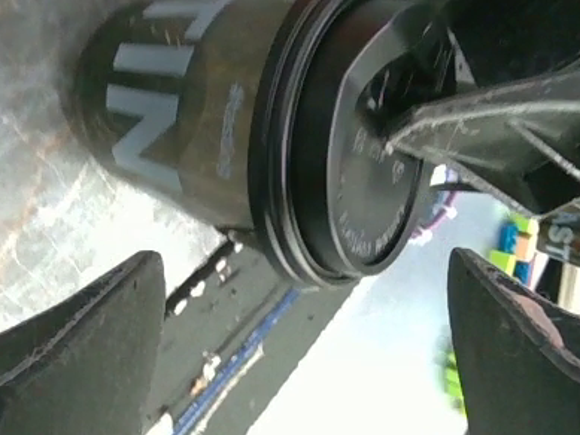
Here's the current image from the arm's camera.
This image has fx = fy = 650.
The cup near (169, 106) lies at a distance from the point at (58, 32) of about 5.9cm.
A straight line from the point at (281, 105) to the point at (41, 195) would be 10.6cm long.
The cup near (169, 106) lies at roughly 17.1cm from the camera.
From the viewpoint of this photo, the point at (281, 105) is 14.6cm away.
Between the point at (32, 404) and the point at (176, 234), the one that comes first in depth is the point at (32, 404).
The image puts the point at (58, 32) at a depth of 20.3cm.
